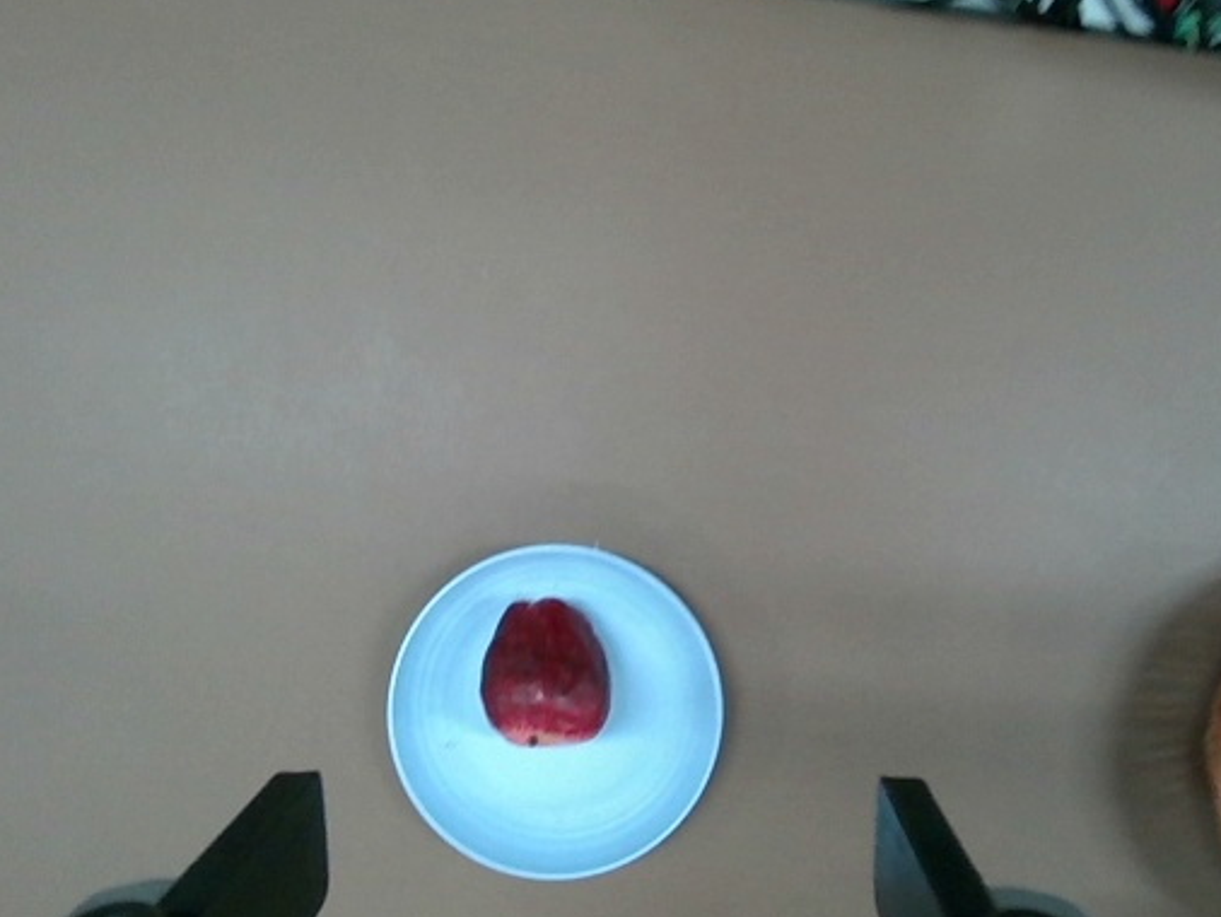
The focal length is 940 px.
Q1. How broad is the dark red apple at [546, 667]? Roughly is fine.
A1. 7 centimetres

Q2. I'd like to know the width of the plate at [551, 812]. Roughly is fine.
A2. 20 centimetres

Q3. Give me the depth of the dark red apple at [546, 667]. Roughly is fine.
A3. 51 centimetres

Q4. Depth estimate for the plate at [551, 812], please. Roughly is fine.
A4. 57 centimetres

